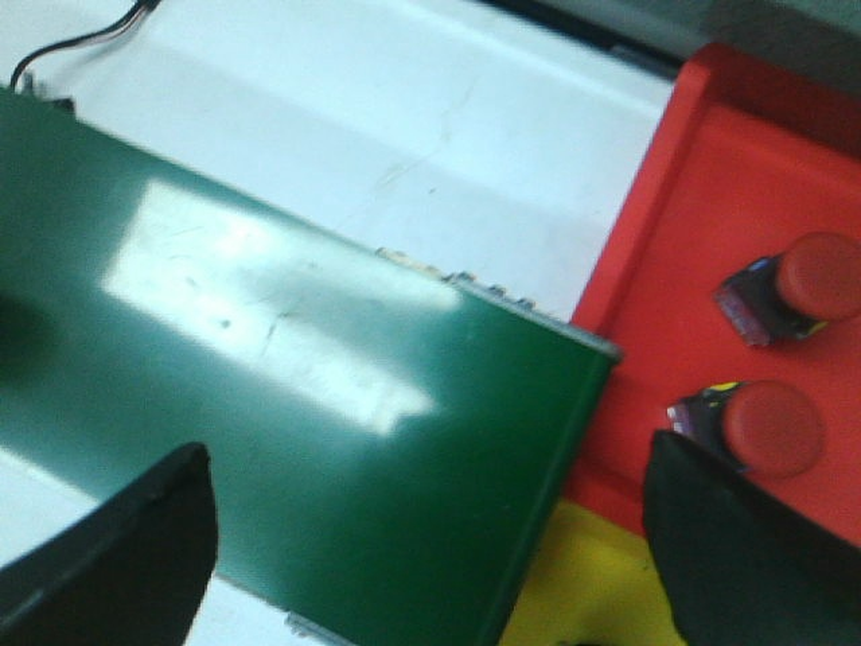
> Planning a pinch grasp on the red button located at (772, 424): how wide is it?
3.8 centimeters
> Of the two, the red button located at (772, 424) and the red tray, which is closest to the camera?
the red button
